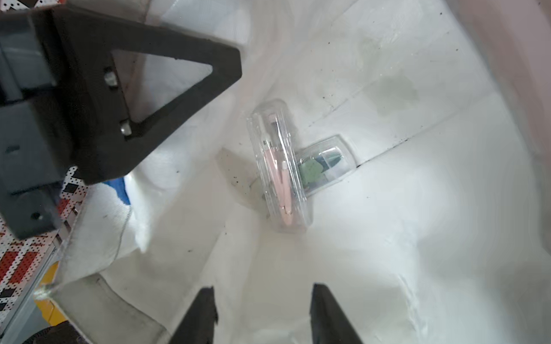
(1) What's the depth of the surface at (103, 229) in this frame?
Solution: Looks like 0.176 m.
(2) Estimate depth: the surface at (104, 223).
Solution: The surface at (104, 223) sits about 0.176 m away.
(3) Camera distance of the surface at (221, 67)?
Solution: 0.146 m from the camera.
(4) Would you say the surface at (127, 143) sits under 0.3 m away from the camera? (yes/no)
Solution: yes
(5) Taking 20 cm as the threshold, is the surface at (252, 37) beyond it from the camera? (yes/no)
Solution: no
